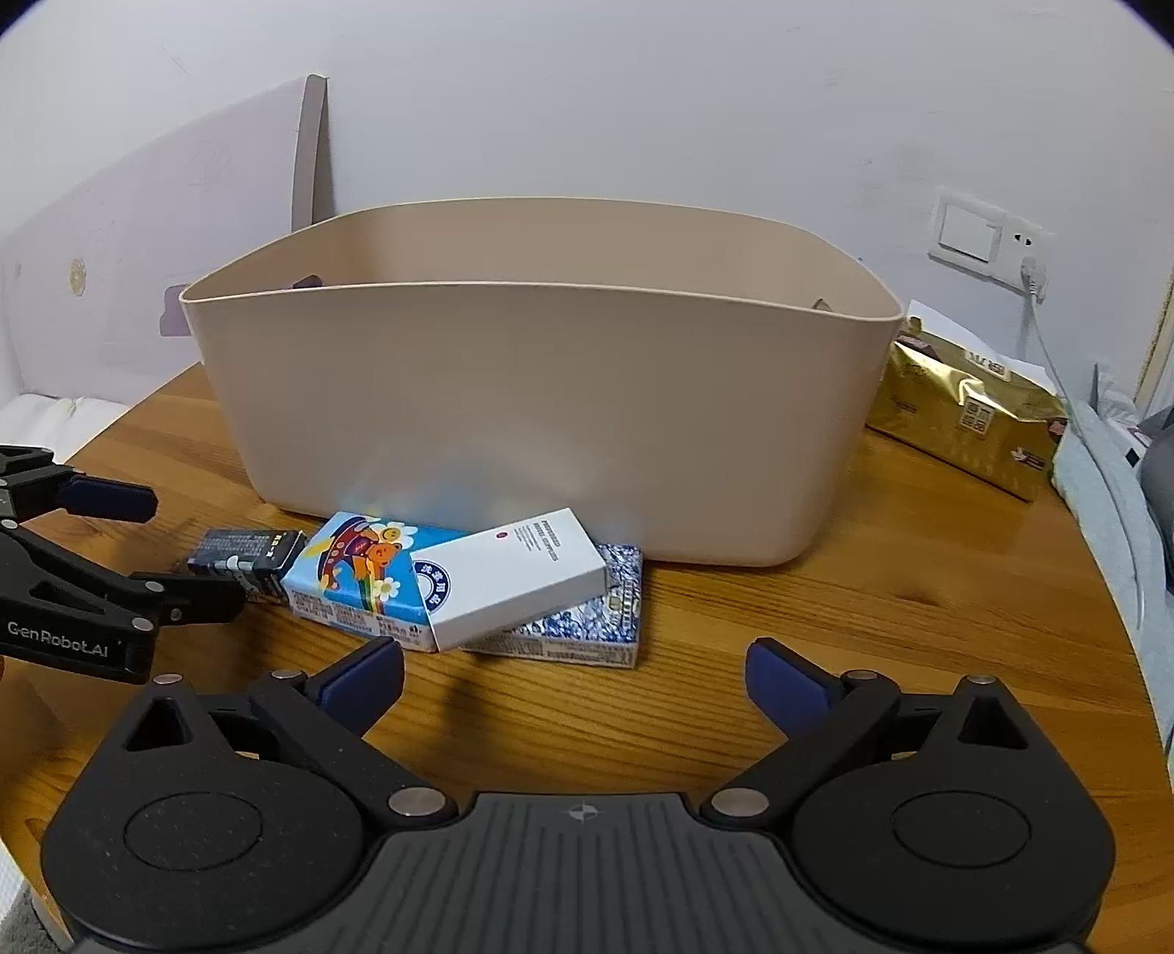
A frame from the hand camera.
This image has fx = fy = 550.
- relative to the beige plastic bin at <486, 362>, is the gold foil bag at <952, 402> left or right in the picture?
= right
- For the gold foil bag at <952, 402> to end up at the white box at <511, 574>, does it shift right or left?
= left
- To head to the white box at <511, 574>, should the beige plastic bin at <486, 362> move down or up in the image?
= down
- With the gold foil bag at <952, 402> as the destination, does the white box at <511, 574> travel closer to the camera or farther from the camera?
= farther
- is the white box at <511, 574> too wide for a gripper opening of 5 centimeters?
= No.
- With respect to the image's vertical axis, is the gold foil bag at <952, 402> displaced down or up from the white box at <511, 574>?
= up
